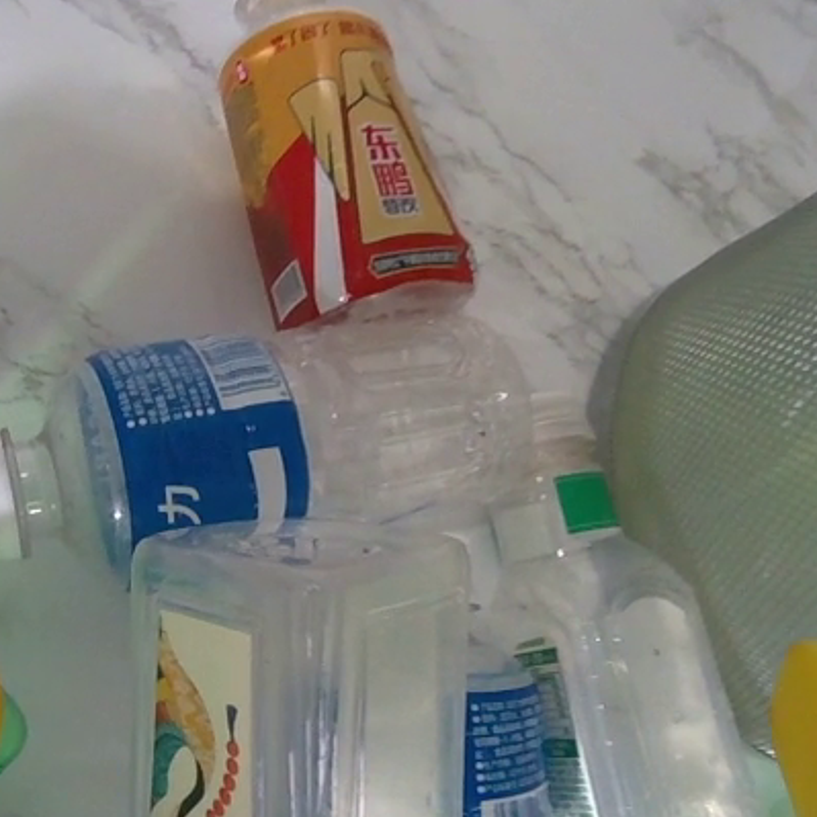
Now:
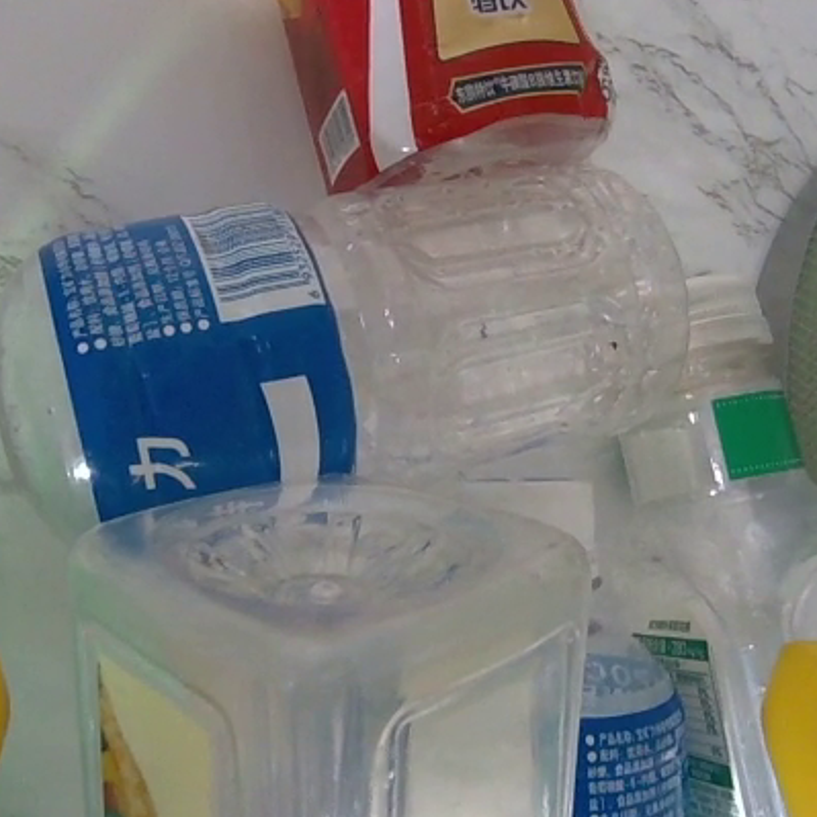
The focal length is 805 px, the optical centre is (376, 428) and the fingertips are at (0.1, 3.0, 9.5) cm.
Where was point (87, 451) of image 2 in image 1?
[130, 495]
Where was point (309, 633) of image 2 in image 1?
[314, 567]
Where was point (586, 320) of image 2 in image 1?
[463, 416]
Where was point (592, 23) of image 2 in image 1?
[462, 214]
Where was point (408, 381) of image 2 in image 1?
[345, 454]
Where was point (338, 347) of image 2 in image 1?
[299, 429]
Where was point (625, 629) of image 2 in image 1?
[500, 652]
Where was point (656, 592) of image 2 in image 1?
[521, 625]
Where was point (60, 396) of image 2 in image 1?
[112, 457]
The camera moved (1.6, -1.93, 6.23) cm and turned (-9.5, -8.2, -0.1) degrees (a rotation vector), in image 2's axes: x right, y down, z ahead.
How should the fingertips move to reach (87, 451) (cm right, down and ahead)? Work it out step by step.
Same point in image 1: (130, 495)
Lens distortion: small
Without the rotation = (130, 495) rotated by (9.5, 8.2, 0.1) degrees = (252, 361)
Shift in x = 252 - 87 = 165 px
Pixels from centre = 252 - 376 = -124 px
Depth = (focal length * move right - pixels from centre * move ahead) / shift = (805 * 1.6 - (-124) * 6.23) / 165 = (1288 - (-772.52)) / 165 = 2060.52 / 165 = 12.5 cm
Right of the camera = (x - centre x) * depth / focal length = (87 - 376) * 12.5 / 805 = -4.5 cm
Down from the camera = (y - centre y) * depth / focal length = (451 - 428) * 12.5 / 805 = 0.4 cm
Offset = (right, down, depth) - fingertips = (-4.5, 0.4, 12.5) - (0.1, 3.0, 9.5) = (-4.6, -2.6, 3.0) cm
Between the fingers? no
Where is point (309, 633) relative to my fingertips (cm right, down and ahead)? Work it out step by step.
Same point in image 1: (314, 567)
Lens distortion: small
Without the rotation = (314, 567) rotated by (9.5, 8.2, 0.1) degrees = (430, 432)
Shift in y = 432 - 633 = -201 px
Pixels from centre = 432 - 428 = 4 px
Depth = (focal length * move down - pixels from centre * move ahead) / shift = (805 * (-1.93) - 4 * 6.23) / (-201) = (-1553.65 - 24.92) / (-201) = -1578.57 / (-201) = 7.9 cm
Right of the camera = (x - centre x) * depth / focal length = (309 - 376) * 7.9 / 805 = -0.7 cm
Down from the camera = (y - centre y) * depth / focal length = (633 - 428) * 7.9 / 805 = 2.0 cm
Offset = (right, down, depth) - fingertips = (-0.7, 2.0, 7.9) - (0.1, 3.0, 9.5) = (-0.8, -1.0, -1.6) cm
Between the fingers? maybe
